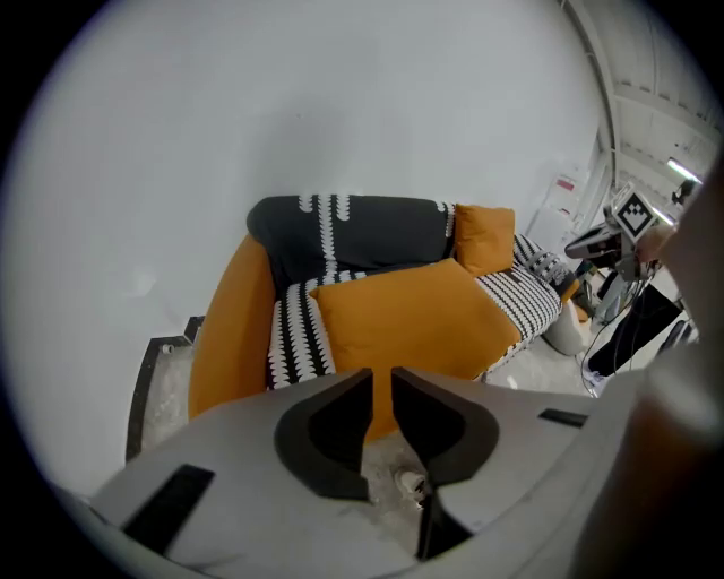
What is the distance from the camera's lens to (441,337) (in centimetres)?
36.3

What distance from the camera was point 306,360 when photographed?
383 millimetres

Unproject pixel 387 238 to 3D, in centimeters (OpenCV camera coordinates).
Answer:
(7.5, -19.6, 67.8)

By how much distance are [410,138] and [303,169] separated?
1.362 feet

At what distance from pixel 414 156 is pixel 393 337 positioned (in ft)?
2.239

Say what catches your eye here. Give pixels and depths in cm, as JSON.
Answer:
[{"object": "dark backrest", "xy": [362, 233], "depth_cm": 63.2}]

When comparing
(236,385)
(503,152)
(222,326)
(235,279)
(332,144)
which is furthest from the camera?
(503,152)

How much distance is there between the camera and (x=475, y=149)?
0.609m

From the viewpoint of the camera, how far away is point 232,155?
36.0 cm

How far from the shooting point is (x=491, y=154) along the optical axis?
64.1cm

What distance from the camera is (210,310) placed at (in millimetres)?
276

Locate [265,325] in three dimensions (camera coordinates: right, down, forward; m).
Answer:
(-0.274, 0.104, 0.403)

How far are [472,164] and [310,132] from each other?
2.448 feet

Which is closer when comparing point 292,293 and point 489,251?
point 292,293

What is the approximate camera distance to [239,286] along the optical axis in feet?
1.115

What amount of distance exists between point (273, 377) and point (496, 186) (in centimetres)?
133.9

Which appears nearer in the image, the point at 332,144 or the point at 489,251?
the point at 332,144

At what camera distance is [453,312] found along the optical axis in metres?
0.413
